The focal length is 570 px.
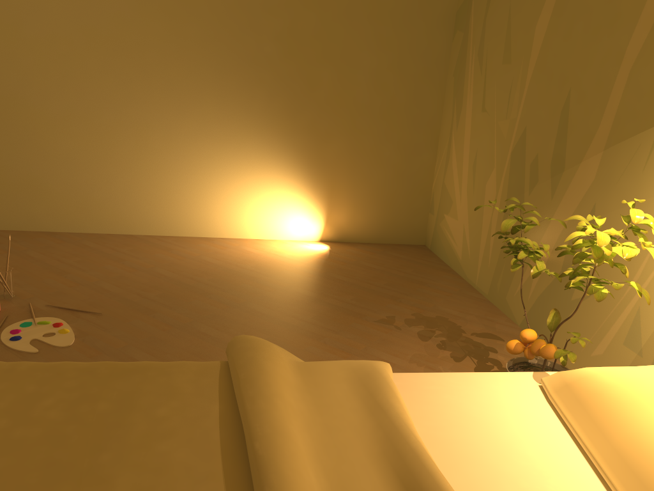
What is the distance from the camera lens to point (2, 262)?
3465 millimetres

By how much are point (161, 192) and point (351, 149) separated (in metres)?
1.47

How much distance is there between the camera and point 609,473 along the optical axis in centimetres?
129

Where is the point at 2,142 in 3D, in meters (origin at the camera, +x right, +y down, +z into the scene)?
(-2.26, -0.71, 3.95)

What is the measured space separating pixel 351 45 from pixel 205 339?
8.28 ft

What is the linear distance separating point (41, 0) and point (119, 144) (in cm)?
103

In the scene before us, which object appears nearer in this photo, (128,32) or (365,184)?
(128,32)

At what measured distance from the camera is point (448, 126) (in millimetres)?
4276

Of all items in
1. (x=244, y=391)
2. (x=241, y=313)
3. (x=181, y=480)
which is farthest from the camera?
(x=241, y=313)

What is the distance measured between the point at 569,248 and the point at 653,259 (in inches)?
16.0

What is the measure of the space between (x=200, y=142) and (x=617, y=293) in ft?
9.68

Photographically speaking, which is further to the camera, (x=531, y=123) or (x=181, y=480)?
(x=531, y=123)

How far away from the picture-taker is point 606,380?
4.92 feet

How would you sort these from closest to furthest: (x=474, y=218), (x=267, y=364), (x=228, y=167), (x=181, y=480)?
(x=181, y=480) → (x=267, y=364) → (x=474, y=218) → (x=228, y=167)

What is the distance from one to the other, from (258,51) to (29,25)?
5.01 feet

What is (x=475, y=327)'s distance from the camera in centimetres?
310

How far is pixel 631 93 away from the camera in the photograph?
92.6 inches

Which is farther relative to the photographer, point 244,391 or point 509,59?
point 509,59

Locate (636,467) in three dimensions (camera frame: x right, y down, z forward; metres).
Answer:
(0.68, 0.48, 1.24)

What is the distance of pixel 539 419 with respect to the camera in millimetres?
1541

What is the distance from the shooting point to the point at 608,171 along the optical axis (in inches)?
97.5

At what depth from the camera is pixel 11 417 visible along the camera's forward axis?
129cm

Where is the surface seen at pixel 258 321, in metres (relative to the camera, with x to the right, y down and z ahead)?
(-0.35, 0.39, 2.94)
